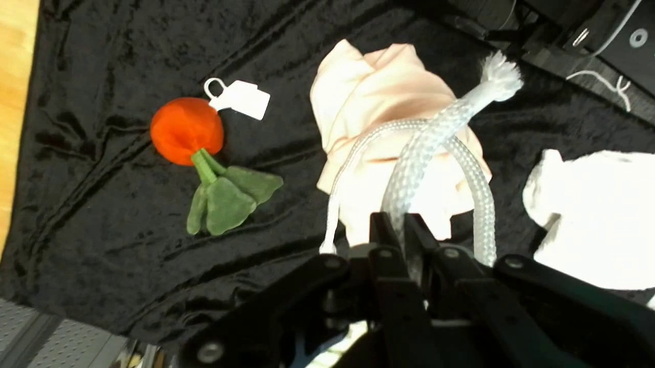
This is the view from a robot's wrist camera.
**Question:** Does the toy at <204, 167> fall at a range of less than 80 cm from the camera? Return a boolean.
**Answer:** True

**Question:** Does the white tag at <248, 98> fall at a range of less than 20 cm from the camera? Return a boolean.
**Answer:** False

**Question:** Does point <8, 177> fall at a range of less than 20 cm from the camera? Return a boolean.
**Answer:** False

